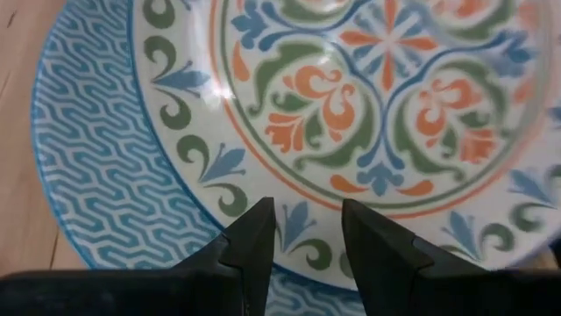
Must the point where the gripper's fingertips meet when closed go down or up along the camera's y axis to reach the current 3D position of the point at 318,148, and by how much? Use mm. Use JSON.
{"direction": "up", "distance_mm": 24}

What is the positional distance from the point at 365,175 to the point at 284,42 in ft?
0.212

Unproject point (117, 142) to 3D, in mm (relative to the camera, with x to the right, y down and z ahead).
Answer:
(-63, -7, 108)

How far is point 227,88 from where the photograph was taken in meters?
0.117

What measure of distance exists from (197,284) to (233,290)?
17 mm

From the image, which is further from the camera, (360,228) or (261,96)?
(261,96)

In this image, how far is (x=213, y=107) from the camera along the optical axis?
0.116 meters

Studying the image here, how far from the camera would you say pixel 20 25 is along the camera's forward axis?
4.79 inches

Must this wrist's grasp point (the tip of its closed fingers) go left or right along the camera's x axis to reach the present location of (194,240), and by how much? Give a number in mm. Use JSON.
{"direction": "left", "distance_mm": 42}

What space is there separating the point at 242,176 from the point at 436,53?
0.096 m

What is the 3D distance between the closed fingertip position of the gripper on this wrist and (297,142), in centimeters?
2.8

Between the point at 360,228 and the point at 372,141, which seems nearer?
the point at 360,228

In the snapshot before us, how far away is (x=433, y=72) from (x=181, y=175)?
0.111m

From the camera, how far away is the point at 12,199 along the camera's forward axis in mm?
100

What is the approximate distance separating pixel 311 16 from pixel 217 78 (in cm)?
4.8

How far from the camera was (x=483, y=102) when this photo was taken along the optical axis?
0.389 feet

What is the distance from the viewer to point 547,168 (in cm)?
11.3

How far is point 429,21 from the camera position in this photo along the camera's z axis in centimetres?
11.9

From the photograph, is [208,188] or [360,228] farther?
[208,188]

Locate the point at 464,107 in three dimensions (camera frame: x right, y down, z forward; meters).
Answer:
(0.076, -0.022, 0.119)

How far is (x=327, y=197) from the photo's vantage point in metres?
0.113

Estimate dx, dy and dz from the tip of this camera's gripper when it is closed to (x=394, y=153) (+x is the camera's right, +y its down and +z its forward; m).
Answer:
(0.036, -0.022, 0.007)

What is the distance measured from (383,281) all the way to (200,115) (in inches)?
3.45

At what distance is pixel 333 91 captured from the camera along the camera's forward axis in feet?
0.387

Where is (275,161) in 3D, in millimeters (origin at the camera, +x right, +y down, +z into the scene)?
(-3, 0, 115)
